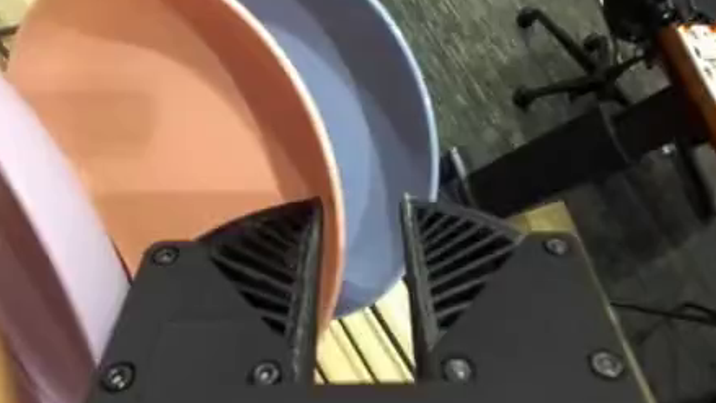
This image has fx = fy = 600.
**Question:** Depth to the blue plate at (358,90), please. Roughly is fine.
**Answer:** Around 10 in.

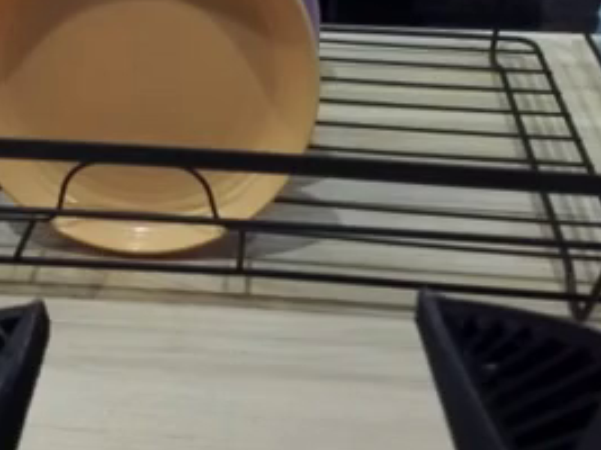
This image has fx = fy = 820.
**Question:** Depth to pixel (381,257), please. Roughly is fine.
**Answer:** Around 17 in.

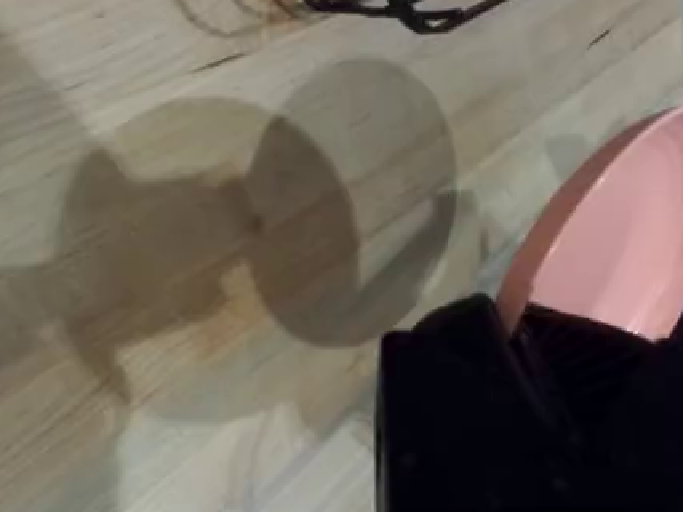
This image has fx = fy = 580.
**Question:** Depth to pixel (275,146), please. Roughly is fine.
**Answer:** Around 13 in.

